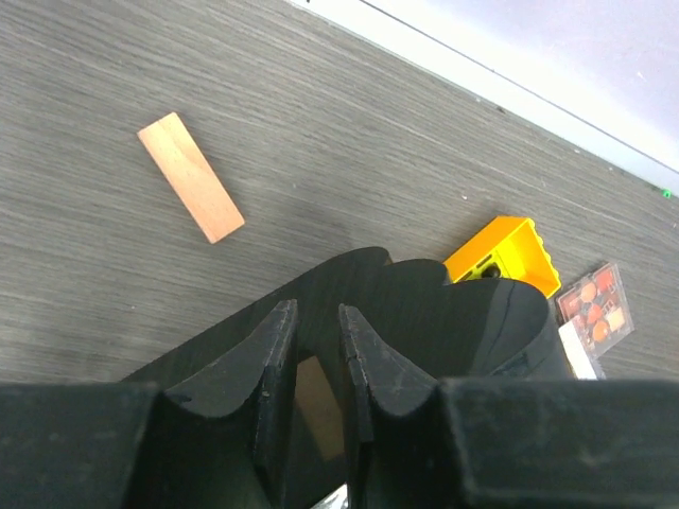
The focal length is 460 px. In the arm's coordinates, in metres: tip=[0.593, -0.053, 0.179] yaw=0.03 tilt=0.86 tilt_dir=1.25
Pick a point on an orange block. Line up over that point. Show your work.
Orange block: at (166, 138)
Going straight down, the gripper lands at: (229, 267)
Error right in the picture ≈ -0.038 m
Error up in the picture ≈ 0.076 m
Picture right, in the arm's axes = (cos(yaw), sin(yaw)) = (cos(0.03), sin(0.03)) = (1.000, 0.030)
Picture up, in the arm's axes = (-sin(yaw), cos(yaw)) = (-0.030, 1.000)
Move = error right * picture right + error up * picture up = -0.038 * (1.000, 0.030) + 0.076 * (-0.030, 1.000) = (-0.040, 0.075) m
New position = tip + move = (0.593, -0.053) + (-0.040, 0.075) = (0.553, 0.022) m
Distance to move = sqrt((-0.040)^2 + 0.075^2) = 0.085 m
Lined up before moving (within 0.02 m)? 0.085 >= 0.02, so no
